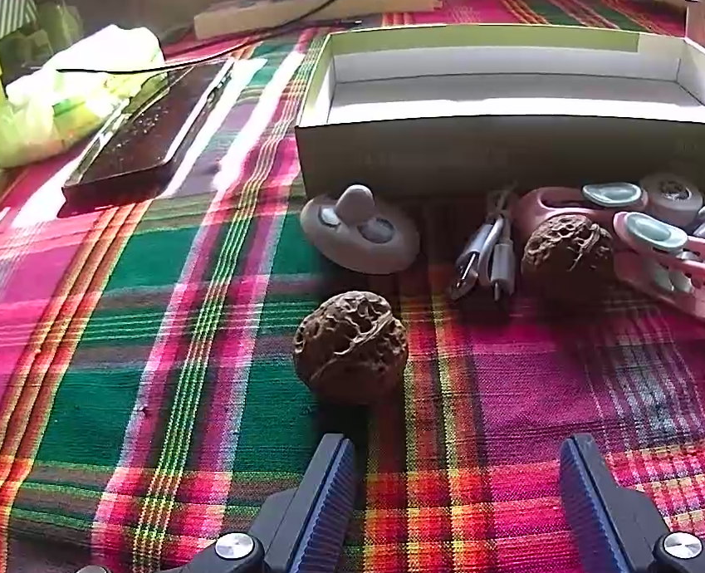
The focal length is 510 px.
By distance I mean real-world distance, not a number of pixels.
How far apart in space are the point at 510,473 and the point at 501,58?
0.269m

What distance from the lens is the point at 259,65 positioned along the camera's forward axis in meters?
0.379

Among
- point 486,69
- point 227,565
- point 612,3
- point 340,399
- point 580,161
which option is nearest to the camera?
point 227,565

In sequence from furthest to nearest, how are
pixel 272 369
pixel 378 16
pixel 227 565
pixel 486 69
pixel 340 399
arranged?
pixel 378 16 > pixel 486 69 > pixel 272 369 > pixel 340 399 > pixel 227 565

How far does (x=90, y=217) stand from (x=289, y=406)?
173 millimetres

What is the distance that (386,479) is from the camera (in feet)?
0.403

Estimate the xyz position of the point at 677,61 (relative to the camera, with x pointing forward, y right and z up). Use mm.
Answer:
(277, 215, 163)

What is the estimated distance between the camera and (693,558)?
2.30 inches

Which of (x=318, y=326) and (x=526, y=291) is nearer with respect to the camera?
(x=318, y=326)

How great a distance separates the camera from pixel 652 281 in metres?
0.151

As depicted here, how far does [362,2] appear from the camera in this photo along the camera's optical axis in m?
0.462

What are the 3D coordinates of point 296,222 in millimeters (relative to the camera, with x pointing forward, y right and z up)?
(209, -23, 26)

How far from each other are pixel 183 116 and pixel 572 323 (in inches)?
9.93

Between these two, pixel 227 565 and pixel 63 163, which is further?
pixel 63 163

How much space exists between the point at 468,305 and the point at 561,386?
0.042 meters

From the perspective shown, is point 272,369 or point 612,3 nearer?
point 272,369

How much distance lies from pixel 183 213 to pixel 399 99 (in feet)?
0.450

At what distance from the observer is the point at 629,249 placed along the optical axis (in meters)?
0.155

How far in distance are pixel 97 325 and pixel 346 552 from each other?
131mm

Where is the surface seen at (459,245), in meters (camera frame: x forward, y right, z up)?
(0.184, 0.039, 0.015)

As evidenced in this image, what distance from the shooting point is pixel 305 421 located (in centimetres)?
13.9

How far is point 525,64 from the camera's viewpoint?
296 mm

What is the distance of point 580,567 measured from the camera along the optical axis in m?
0.095
